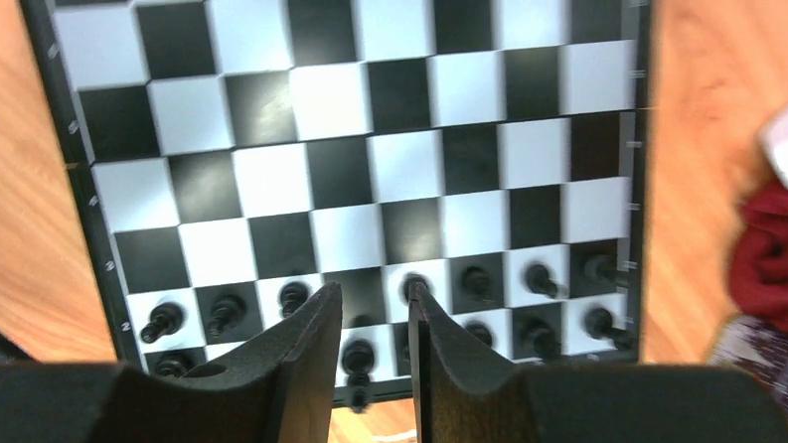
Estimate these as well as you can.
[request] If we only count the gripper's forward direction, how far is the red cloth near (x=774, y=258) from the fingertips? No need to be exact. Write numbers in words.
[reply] two inches
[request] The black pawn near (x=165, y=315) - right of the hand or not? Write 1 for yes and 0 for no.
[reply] 0
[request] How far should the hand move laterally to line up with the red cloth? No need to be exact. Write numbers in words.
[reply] eight inches to the right
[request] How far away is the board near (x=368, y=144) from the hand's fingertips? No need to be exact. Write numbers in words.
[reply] three inches
